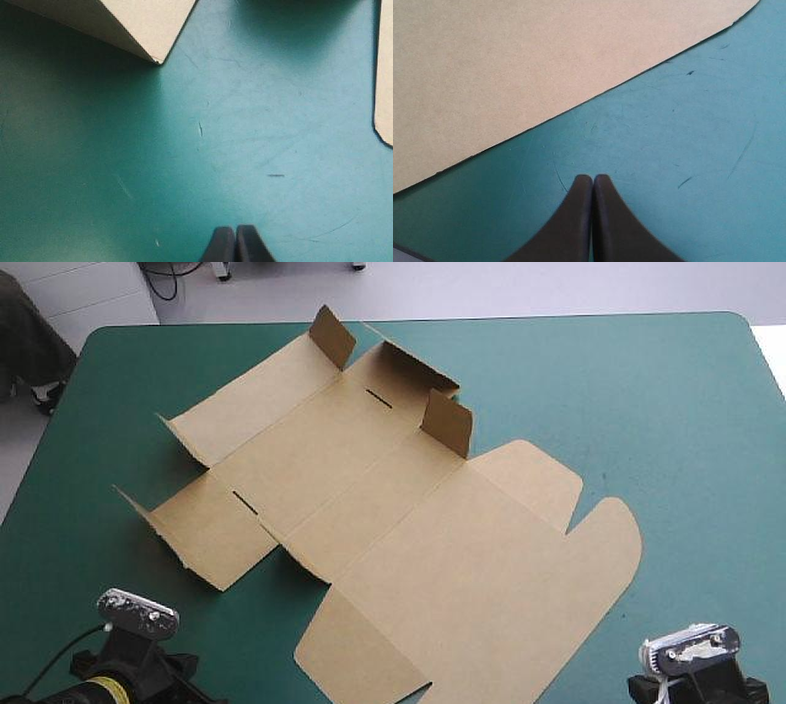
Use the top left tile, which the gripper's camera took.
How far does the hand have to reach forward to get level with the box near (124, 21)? 0.077 m.
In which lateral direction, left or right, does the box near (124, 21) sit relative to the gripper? Left.
